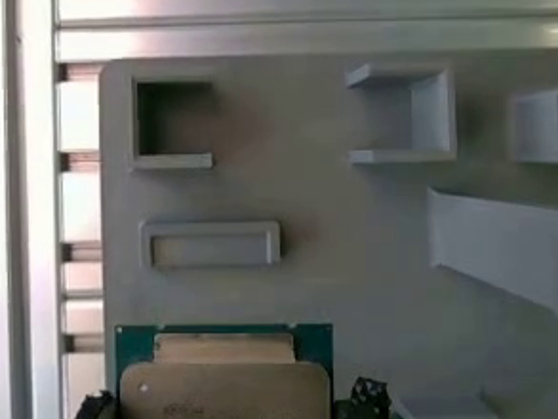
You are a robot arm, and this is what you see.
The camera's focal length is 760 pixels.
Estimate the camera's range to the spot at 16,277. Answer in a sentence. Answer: It's about 327 mm away.
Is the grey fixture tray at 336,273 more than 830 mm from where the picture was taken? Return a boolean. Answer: False
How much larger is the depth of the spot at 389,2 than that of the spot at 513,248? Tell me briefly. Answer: Something like 76 mm.
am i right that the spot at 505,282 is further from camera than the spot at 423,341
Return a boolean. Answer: False
